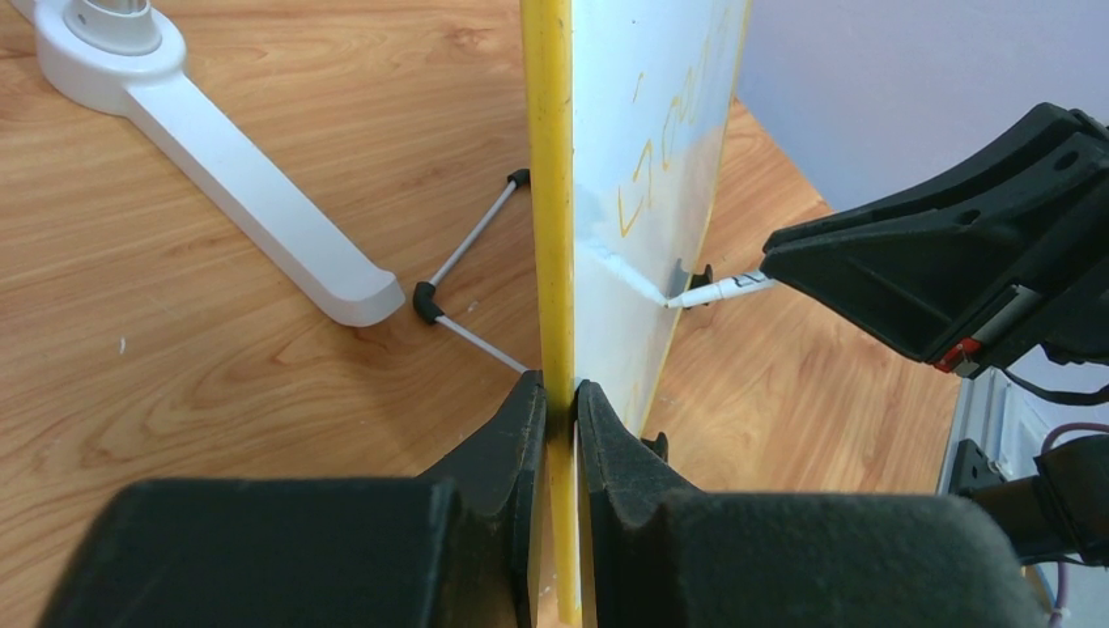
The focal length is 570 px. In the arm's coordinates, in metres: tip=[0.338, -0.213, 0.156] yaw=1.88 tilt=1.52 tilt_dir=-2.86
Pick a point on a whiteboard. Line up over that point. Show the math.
Whiteboard: pixel (657, 49)
Where the gripper would land: (561, 390)
Gap right in the image ≈ -0.007 m (as if seen from straight overhead; perspective puts the point's pixel right of the landing spot)
Gap up in the image ≈ 0.065 m
Image right, in the arm's axes = (cos(yaw), sin(yaw)) = (cos(1.88), sin(1.88)) = (-0.304, 0.953)
Image up, in the arm's axes = (-sin(yaw), cos(yaw)) = (-0.953, -0.304)
Move = gap right · image right + gap up · image up = -0.007 · (-0.304, 0.953) + 0.065 · (-0.953, -0.304) = (-0.060, -0.026) m
Target = tip + move = (0.338, -0.213) + (-0.060, -0.026) = (0.278, -0.239) m
Distance to move = √((-0.060)² + (-0.026)²) = 0.065 m
Lined up before moving (within 0.02 m)? 0.065 ≥ 0.02, so no
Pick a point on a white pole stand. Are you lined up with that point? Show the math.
White pole stand: pixel (429, 310)
Where the gripper would land: (561, 390)
Gap right in the image ≈ -0.012 m
Gap up in the image ≈ 0.112 m
Image right, in the arm's axes = (cos(yaw), sin(yaw)) = (cos(1.88), sin(1.88)) = (-0.304, 0.953)
Image up, in the arm's axes = (-sin(yaw), cos(yaw)) = (-0.953, -0.304)
Move = gap right · image right + gap up · image up = -0.012 · (-0.304, 0.953) + 0.112 · (-0.953, -0.304) = (-0.103, -0.045) m
Target = tip + move = (0.338, -0.213) + (-0.103, -0.045) = (0.235, -0.258) m
Distance to move = √((-0.103)² + (-0.045)²) = 0.112 m
Lined up (within 0.02 m)? 0.112 ≥ 0.02, so no
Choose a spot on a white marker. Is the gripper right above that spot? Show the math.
White marker: pixel (748, 281)
Where the gripper would land: (561, 390)
Gap right in the image ≈ 0.113 m
Gap up in the image ≈ 0.103 m
Image right, in the arm's axes = (cos(yaw), sin(yaw)) = (cos(1.88), sin(1.88)) = (-0.304, 0.953)
Image up, in the arm's axes = (-sin(yaw), cos(yaw)) = (-0.953, -0.304)
Move = gap right · image right + gap up · image up = 0.113 · (-0.304, 0.953) + 0.103 · (-0.953, -0.304) = (-0.133, 0.076) m
Target = tip + move = (0.338, -0.213) + (-0.133, 0.076) = (0.205, -0.137) m
Distance to move = √((-0.133)² + 0.076²) = 0.153 m
Lined up (within 0.02 m)? 0.153 ≥ 0.02, so no
